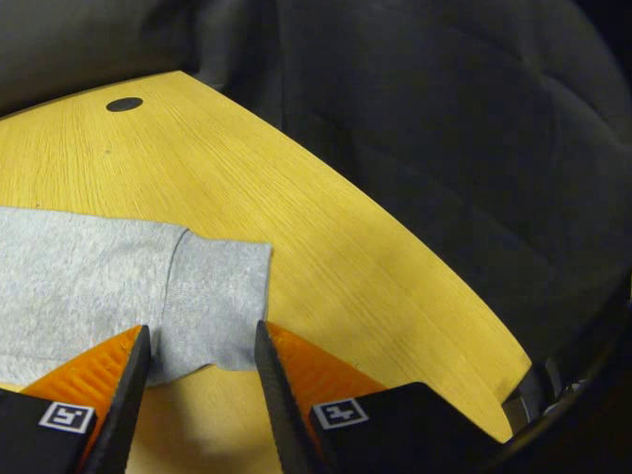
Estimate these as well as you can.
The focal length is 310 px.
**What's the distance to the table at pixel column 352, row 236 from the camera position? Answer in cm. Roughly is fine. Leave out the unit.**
23

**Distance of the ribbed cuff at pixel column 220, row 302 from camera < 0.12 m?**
No.

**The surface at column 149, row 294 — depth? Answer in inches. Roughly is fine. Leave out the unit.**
6

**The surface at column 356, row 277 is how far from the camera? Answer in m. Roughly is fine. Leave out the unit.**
0.21

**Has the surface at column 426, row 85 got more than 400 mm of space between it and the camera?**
Yes.

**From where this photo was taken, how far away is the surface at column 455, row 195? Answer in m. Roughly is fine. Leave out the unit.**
0.62

